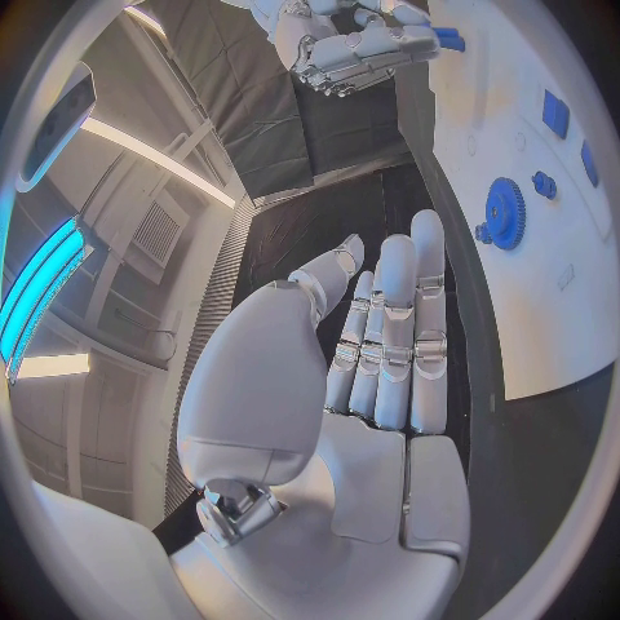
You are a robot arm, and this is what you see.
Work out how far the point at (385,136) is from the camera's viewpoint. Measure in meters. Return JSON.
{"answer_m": 0.909}

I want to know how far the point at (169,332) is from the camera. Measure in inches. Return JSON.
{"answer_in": 62.2}

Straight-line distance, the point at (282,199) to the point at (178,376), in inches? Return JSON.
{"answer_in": 66.0}

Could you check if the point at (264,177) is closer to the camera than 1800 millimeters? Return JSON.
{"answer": true}

